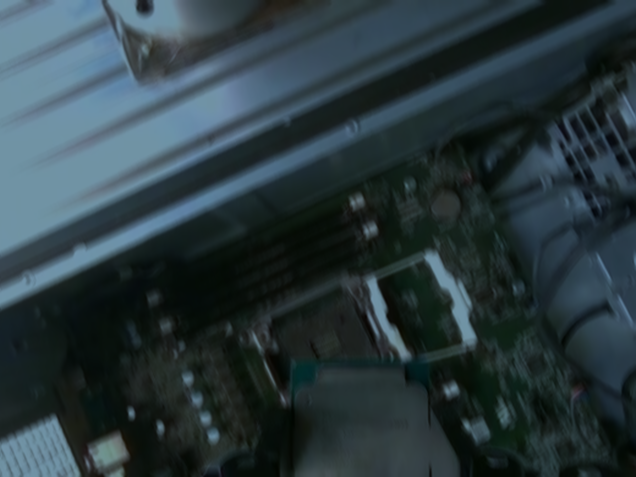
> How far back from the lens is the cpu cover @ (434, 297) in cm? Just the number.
32.7
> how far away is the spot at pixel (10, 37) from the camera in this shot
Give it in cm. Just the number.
38.6
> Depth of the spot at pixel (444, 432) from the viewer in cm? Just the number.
13.3
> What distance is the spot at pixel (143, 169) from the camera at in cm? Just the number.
37.0
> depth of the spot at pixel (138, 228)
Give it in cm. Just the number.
18.8
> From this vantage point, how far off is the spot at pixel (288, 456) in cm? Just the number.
14.2
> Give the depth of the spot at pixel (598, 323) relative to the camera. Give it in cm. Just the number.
33.2
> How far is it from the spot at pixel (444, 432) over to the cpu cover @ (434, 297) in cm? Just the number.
20.0
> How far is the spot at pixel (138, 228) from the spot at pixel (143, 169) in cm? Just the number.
19.8
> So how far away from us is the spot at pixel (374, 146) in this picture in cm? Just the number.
26.8
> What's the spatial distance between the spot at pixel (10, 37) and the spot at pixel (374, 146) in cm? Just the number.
31.7
